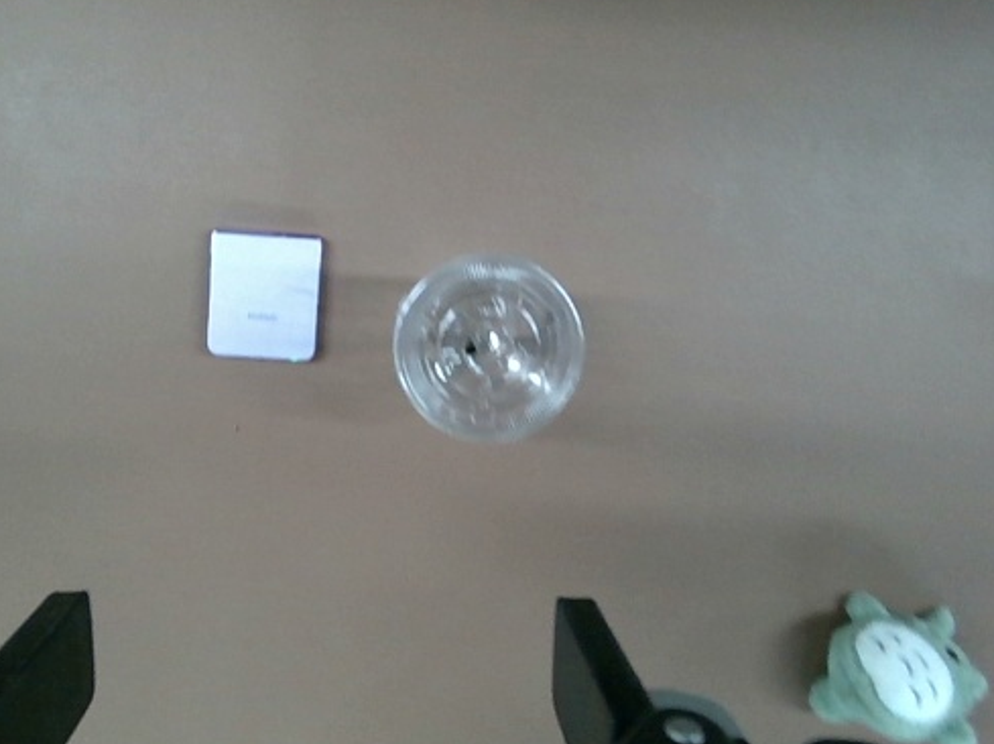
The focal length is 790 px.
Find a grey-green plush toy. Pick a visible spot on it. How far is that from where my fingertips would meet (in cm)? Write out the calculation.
Where the fingertips would meet: at (331, 616), depth ≈ 16.4 cm
Grey-green plush toy: at (903, 682), depth ≈ 50.6 cm
Forward = object depth - fingertip depth = 50.6 - 16.4 = 34.2 cm
Right of the fingertips ≈ 34.9 cm
Down from the fingertips ≈ 16.9 cm
Total distance = sqrt(forward^2 + right^2 + down^2) = sqrt(34.2^2 + 34.9^2 + 16.9^2) = 51.7 cm
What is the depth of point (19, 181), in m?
0.547
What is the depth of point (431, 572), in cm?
57.4
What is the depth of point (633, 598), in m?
0.573
